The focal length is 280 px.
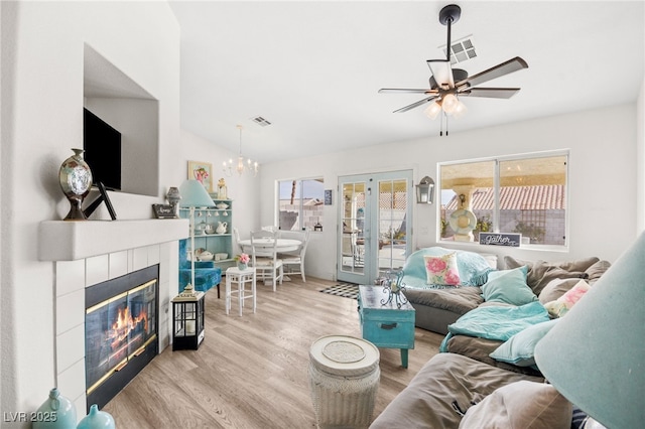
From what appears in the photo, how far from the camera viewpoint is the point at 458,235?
164 inches

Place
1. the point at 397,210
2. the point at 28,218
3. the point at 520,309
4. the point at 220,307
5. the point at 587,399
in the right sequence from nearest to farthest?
the point at 587,399 → the point at 28,218 → the point at 520,309 → the point at 220,307 → the point at 397,210

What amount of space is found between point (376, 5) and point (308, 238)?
3.99 meters

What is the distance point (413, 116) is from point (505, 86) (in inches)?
43.0

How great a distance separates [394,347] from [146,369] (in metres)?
2.01

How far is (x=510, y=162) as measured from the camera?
3775mm

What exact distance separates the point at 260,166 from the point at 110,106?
4.34 m

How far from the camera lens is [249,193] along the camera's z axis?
250 inches

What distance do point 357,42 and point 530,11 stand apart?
126 centimetres

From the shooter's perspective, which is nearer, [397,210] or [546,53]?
[546,53]

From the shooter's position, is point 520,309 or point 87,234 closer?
point 87,234

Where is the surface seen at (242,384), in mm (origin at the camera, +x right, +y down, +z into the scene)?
(-592, 1255, 2078)

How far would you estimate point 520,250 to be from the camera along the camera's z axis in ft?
11.7

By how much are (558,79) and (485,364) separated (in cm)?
269

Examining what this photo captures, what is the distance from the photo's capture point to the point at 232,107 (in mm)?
4082

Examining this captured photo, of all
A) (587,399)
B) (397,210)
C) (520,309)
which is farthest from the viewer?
(397,210)

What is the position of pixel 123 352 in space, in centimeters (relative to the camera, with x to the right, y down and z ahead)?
(-143, 100, 203)

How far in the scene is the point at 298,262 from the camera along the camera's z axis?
17.4 ft

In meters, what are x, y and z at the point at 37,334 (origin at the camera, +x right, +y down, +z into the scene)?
(-1.32, 0.56, 1.30)

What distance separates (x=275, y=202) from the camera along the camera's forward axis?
6.30 meters

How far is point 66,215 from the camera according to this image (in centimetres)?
146

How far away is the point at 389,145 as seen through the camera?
186 inches

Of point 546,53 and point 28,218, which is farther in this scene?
point 546,53
